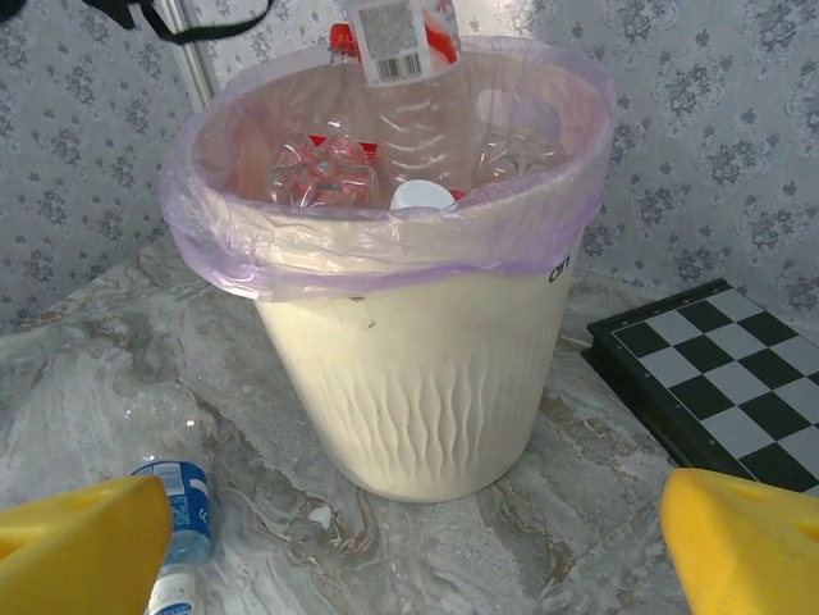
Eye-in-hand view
| fingertips → the red-labelled bottle near column 399, row 32 | 29 cm |
| end effector to the lined bin near column 384, row 242 axial | 14 cm |
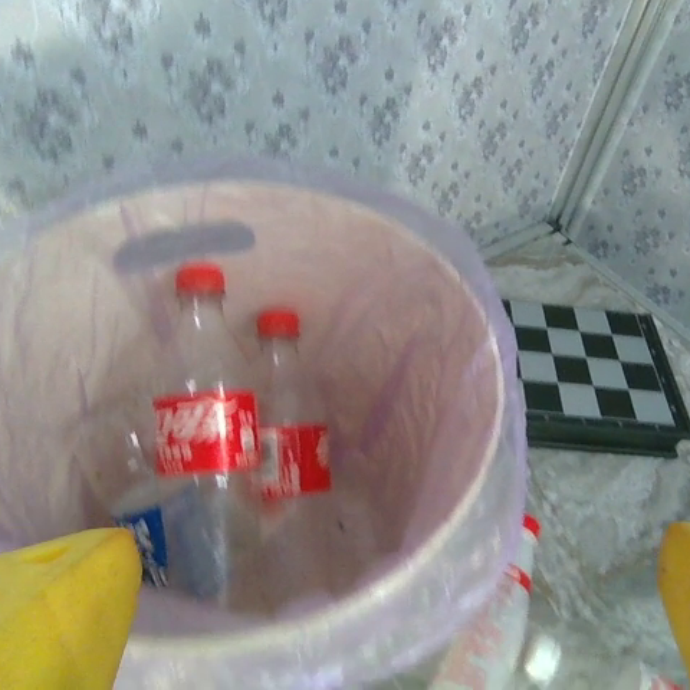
| fingertips → the bin near column 482, row 360 | 20 cm |
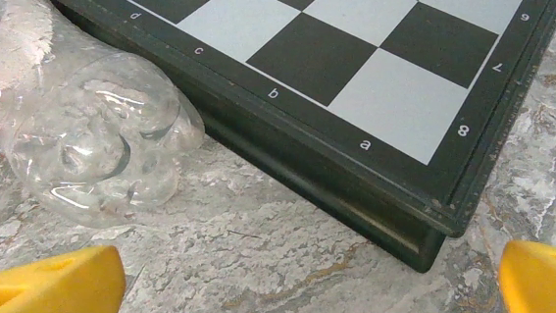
| fingertips → the black-and-white checkerboard near column 287, row 0 | 13 cm |
